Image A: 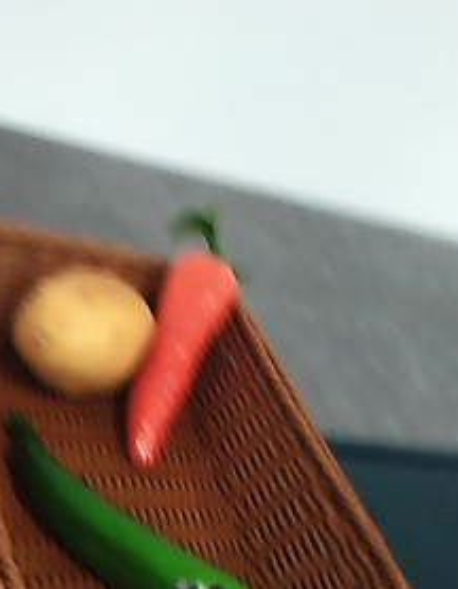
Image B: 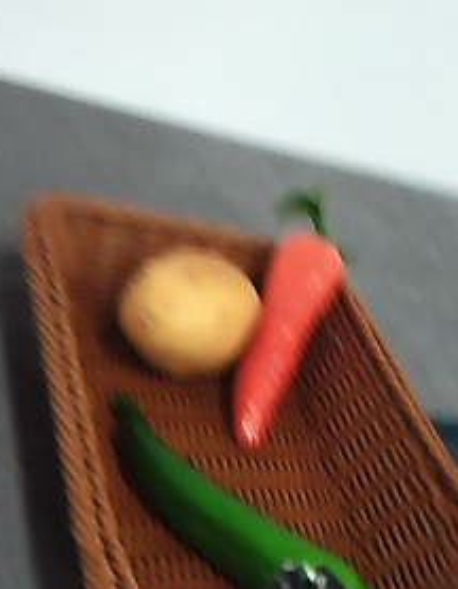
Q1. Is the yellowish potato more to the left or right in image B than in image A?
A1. right

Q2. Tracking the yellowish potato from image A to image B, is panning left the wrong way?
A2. yes

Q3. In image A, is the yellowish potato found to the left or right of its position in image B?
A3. left

